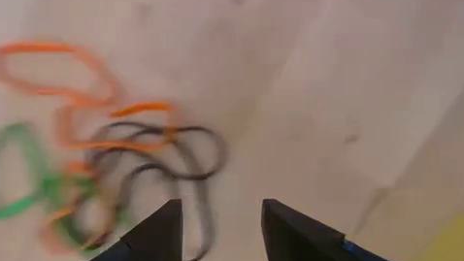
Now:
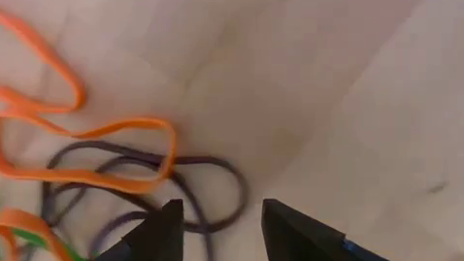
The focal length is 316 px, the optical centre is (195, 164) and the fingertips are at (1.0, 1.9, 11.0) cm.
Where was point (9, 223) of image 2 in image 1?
[74, 175]
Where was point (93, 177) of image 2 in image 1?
[125, 142]
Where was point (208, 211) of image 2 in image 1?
[199, 164]
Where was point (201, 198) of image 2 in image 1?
[193, 155]
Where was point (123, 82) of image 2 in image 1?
[141, 83]
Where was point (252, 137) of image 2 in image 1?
[222, 111]
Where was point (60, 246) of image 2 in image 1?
[105, 190]
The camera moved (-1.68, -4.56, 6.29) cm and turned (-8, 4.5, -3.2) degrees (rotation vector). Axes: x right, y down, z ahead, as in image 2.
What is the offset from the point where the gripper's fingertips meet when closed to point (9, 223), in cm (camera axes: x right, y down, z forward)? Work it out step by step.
Same point in image 1: (74, 175)
Lens distortion: small
With the camera's turn undone = (74, 175) rotated by (8, -4.5, 3.2) degrees = (44, 123)
Disparity in y = 123 − 223 = -100 px
Pixels from centre = 123 − 164 = -41 px
Depth = (focal length × move down − pixels from centre × move ahead) / disparity = (316 × (-4.56) − (-41) × 6.29) / (-100) = (-1440.96 − (-257.89)) / (-100) = -1183.07 / (-100) = 11.8 cm
Right of the camera = (x − centre x) × depth / focal length = (9 − 195) × 11.8 / 316 = -6.9 cm
Down from the camera = (y − centre y) × depth / focal length = (223 − 164) × 11.8 / 316 = 2.2 cm
Offset = (right, down, depth) − fingertips = (-6.9, 2.2, 11.8) − (1.0, 1.9, 11.0) = (-7.9, 0.3, 0.8) cm
Is that point where the fingertips would close? no
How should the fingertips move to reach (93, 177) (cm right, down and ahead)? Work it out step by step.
Same point in image 1: (125, 142)
Lens distortion: small
With the camera's turn undone = (125, 142) rotated by (8, -4.5, 3.2) degrees = (99, 91)
Disparity in y = 91 − 177 = -86 px
Pixels from centre = 91 − 164 = -73 px
Depth = (focal length × move down − pixels from centre × move ahead) / disparity = (316 × (-4.56) − (-73) × 6.29) / (-86) = (-1440.96 − (-459.17)) / (-86) = -981.79 / (-86) = 11.4 cm
Right of the camera = (x − centre x) × depth / focal length = (93 − 195) × 11.4 / 316 = -3.7 cm
Down from the camera = (y − centre y) × depth / focal length = (177 − 164) × 11.4 / 316 = 0.5 cm
Offset = (right, down, depth) − fingertips = (-3.7, 0.5, 11.4) − (1.0, 1.9, 11.0) = (-4.7, -1.4, 0.4) cm
Is that point where the fingertips would close? maybe
